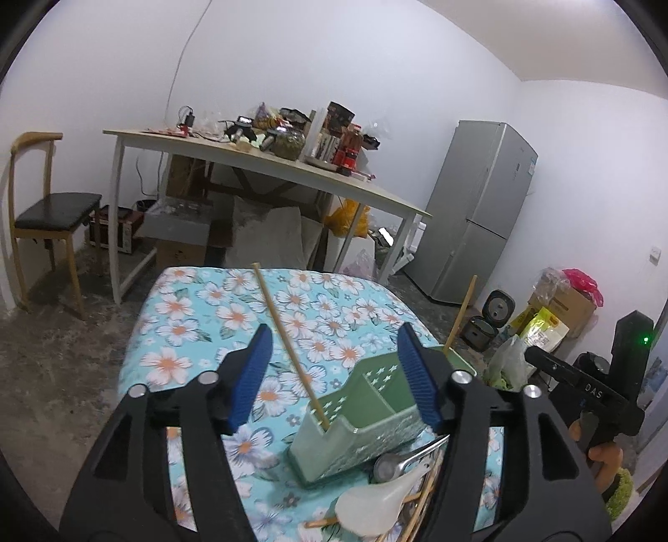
point (383, 81) camera distance ... 1.77 m.
depth to point (489, 402) ... 0.06 m.
point (144, 204) z distance from camera ... 1.50 m.
